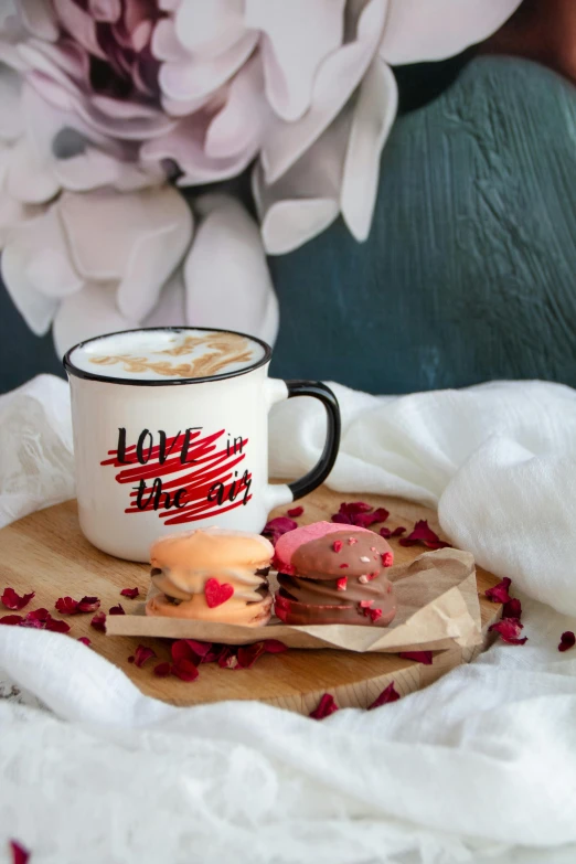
Set the gripper width for the white enamel mug at 181,449: how wide is it? Round it. Tell me briefly.
The white enamel mug at 181,449: about 4 inches.
Distance, the cookie with orange icing at 212,577 to the brown parchment paper at 411,628? Round it. Tell me briefly.
That's roughly 3 inches.
Would a 4 inches slot accommodate the cookie with orange icing widthwise? Answer yes or no.
yes
Length of the black rim of mug at 163,382? Round it. Tell me briefly.
It comes to about 4 inches.
Longest visible extent of the latte art foam? Round it. Tell me briefly.
I'd put the latte art foam at 3 inches.
